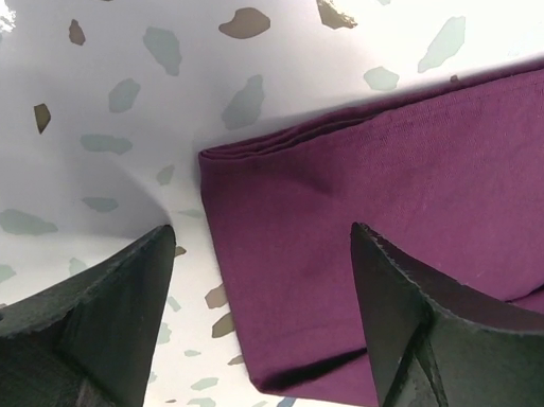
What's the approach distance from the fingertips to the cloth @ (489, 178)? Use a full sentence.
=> Looking down the gripper's axis, the fingertips are behind the cloth by 34 mm.
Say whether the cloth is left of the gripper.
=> no
